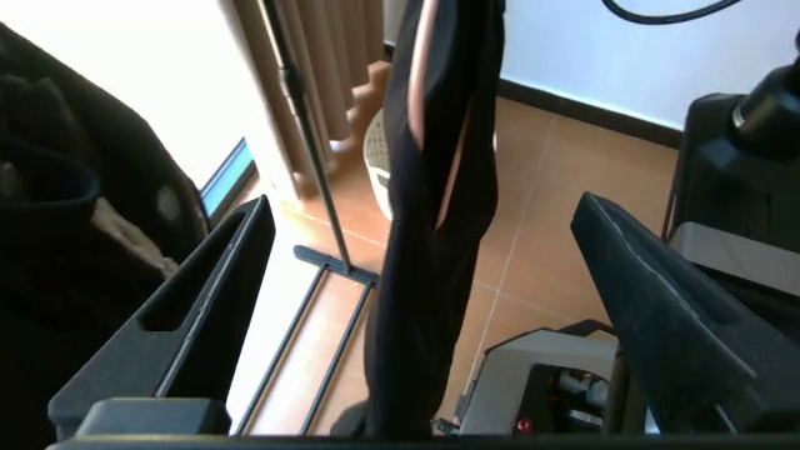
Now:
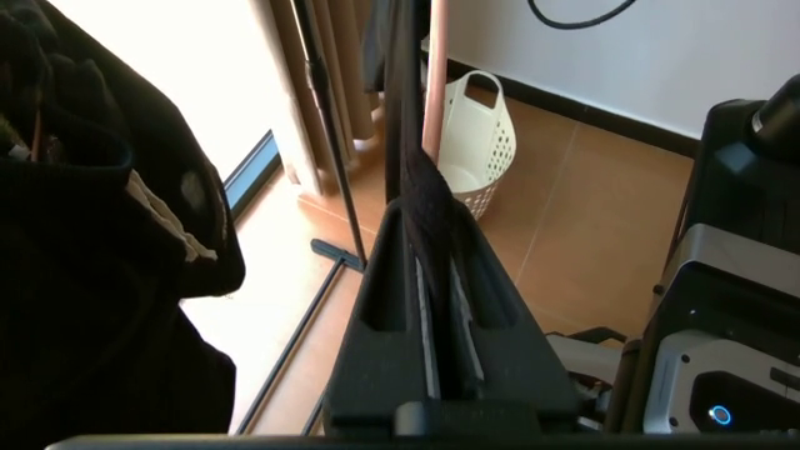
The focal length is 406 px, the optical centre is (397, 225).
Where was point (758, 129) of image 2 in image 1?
[739, 124]
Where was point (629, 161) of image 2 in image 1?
[606, 152]
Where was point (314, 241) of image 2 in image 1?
[296, 248]
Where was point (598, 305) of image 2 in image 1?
[583, 297]
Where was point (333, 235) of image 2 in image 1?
[315, 240]
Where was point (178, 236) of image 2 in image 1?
[155, 265]
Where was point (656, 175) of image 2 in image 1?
[633, 164]
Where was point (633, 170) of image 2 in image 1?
[610, 161]
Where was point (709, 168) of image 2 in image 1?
[694, 163]
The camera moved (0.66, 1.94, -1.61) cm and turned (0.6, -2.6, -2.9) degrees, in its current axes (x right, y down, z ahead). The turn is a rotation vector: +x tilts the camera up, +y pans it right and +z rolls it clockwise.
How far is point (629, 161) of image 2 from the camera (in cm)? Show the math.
In image 1: (606, 152)
Lens distortion: small
Without the rotation = (606, 152) rotated by (-0.6, 2.6, 2.9) degrees = (633, 166)
Shift in y = 166 - 161 = 5 px, too small to triangulate
Depth ≈ 156.0 cm
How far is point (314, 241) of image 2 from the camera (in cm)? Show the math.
In image 1: (296, 248)
Lens distortion: small
Without the rotation = (296, 248) rotated by (-0.6, 2.6, 2.9) degrees = (314, 247)
Shift in y = 247 - 241 = 6 px, too small to triangulate
Depth ≈ 145.1 cm
